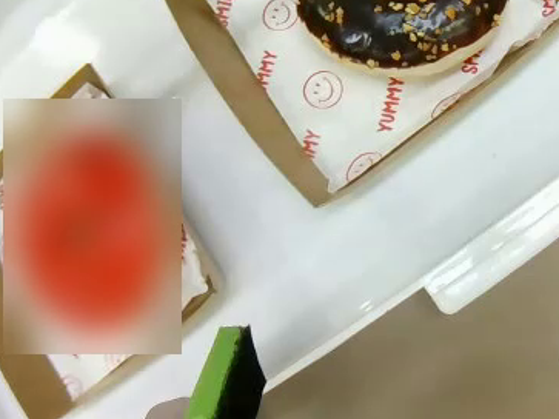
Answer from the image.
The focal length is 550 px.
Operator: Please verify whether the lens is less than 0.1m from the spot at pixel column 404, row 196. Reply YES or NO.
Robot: NO
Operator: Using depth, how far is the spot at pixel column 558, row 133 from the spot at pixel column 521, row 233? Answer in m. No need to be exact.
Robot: 0.05m
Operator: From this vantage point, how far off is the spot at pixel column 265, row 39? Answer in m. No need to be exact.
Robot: 0.26m
